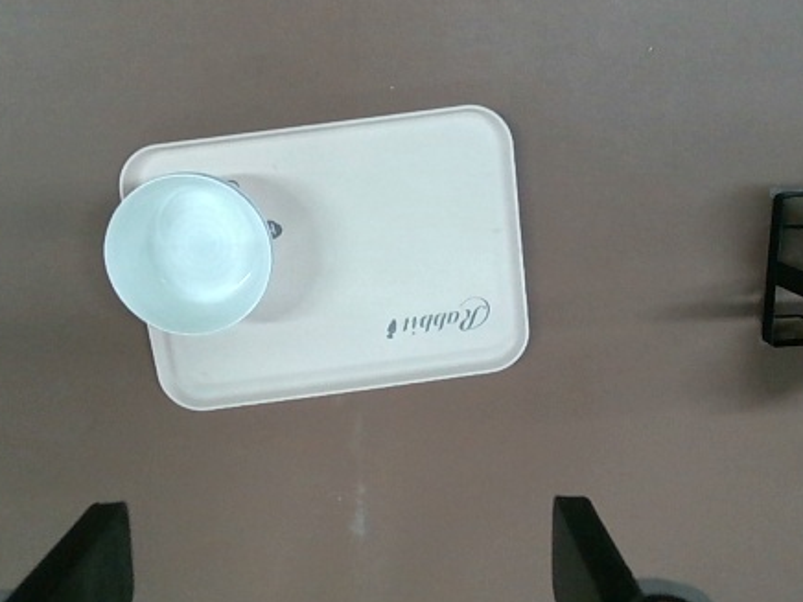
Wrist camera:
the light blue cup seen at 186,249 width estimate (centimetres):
12
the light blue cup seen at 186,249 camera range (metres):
0.55
